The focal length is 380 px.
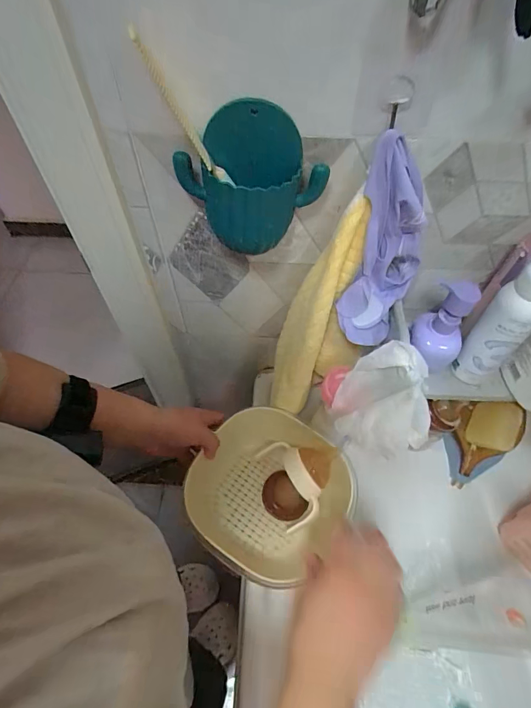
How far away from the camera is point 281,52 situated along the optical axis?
27.0 cm

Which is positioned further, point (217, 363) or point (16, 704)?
point (217, 363)

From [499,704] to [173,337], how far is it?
2.169 ft

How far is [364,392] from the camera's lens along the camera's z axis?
1.510 ft

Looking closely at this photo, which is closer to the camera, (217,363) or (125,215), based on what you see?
(125,215)

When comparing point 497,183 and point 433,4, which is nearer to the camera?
point 433,4

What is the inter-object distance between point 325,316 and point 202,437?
21.5 centimetres

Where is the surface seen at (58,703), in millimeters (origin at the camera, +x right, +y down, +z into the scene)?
(-94, 160, 174)

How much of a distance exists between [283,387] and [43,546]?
0.352 m

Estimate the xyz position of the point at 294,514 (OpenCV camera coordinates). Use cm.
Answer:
(3.8, 21.3, 50.4)

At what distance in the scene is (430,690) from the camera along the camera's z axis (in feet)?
1.748

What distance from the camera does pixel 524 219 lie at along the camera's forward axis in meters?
0.399

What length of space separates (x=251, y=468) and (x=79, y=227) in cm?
37.9

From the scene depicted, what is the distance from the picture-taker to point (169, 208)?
0.408 metres

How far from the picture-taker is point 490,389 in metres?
0.477

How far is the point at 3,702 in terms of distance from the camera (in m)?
0.160

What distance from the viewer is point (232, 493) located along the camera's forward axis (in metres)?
0.527

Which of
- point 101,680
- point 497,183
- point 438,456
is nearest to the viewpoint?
point 101,680

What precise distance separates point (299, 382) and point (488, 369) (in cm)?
23.2

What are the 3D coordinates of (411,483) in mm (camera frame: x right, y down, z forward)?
(247, 218, 643)

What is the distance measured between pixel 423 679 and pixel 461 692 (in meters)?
0.049

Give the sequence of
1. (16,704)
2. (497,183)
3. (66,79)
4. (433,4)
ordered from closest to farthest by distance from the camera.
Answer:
(16,704), (433,4), (66,79), (497,183)

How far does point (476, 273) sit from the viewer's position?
46.2 centimetres
